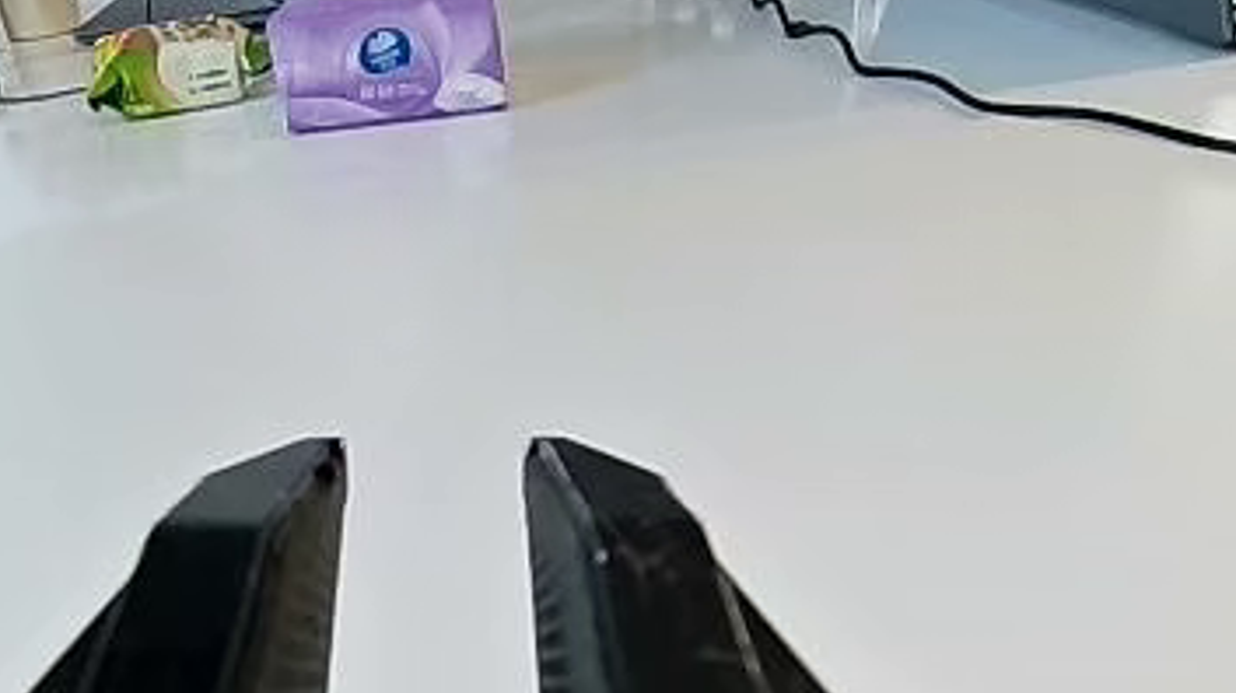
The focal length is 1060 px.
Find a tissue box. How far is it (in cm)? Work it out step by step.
Pixel: (400, 47)
Endpoints: (274, 63), (500, 36)
Apparent size = √((500 − 274)² + (63 − 36)²) = 228 px
Real size ≈ 11.6 cm
Depth = focal length × real size / apparent size = 1060 × 11.6 / 228 = 53.9 cm
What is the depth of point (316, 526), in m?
0.086
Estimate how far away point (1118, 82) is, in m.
0.458
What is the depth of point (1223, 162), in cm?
37.0
